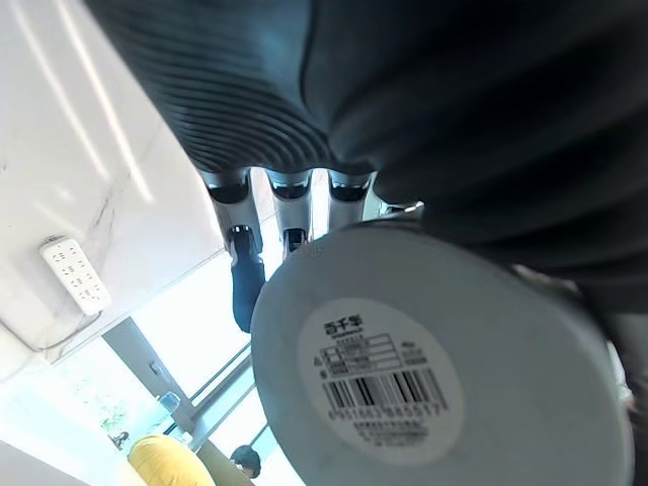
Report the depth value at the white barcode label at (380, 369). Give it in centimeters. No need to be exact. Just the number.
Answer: 8
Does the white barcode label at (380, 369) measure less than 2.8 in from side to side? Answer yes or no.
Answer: yes
